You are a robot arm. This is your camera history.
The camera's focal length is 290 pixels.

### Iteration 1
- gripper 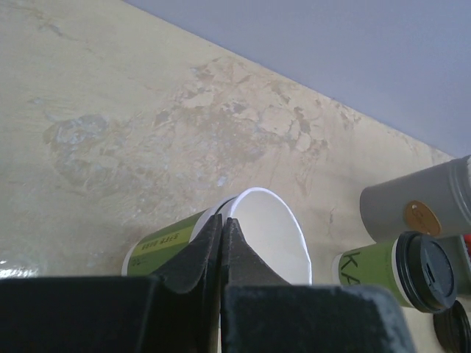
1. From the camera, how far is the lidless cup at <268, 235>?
roughly 19.6 cm
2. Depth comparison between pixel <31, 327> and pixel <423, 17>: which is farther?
pixel <423, 17>
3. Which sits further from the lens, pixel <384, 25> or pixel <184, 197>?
pixel <384, 25>

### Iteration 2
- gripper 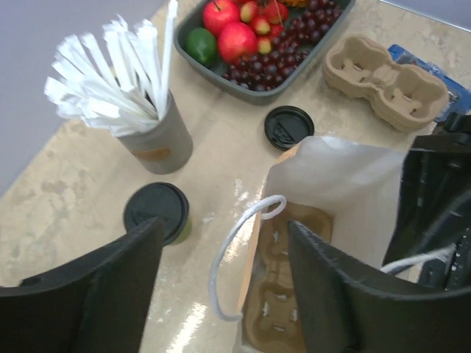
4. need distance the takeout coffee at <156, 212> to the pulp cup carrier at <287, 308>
roughly 24.9 cm
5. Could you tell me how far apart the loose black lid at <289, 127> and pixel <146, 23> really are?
roughly 29.3 cm
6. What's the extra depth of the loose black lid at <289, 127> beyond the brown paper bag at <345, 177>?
roughly 18.3 cm

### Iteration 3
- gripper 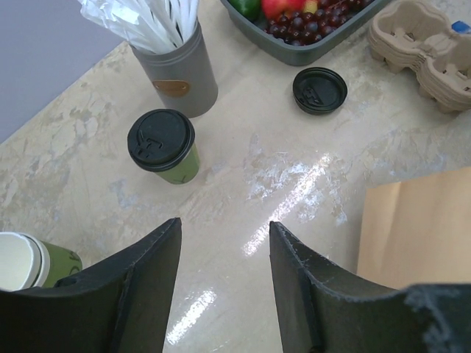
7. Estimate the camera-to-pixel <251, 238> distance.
roughly 43.3 cm
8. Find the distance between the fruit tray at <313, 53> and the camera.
roughly 49.2 cm

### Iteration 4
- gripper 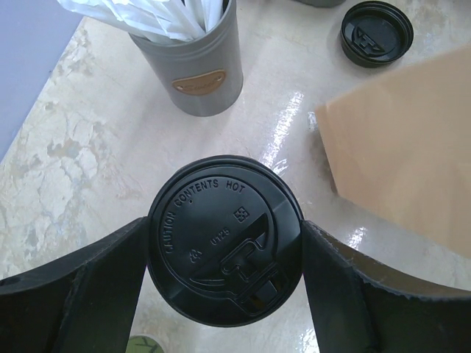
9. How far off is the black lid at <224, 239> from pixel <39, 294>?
roughly 8.8 cm
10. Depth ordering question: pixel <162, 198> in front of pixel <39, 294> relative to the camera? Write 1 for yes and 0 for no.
0
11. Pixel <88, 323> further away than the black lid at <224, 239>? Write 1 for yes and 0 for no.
0
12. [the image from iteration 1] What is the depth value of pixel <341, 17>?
roughly 37.7 cm
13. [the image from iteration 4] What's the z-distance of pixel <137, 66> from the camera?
roughly 40.5 cm
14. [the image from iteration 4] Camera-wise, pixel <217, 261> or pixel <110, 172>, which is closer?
pixel <217, 261>
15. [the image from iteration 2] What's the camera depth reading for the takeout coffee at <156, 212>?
roughly 38.3 cm
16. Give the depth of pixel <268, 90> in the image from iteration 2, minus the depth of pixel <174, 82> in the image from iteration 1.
17.7 cm
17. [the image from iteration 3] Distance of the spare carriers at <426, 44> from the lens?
roughly 43.7 cm
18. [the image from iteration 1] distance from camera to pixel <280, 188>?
roughly 38.5 cm
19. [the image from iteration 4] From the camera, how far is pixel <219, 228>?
roughly 14.3 cm
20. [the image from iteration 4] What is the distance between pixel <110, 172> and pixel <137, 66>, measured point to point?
roughly 15.6 cm
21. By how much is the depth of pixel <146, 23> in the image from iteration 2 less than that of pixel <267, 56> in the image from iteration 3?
20.1 cm
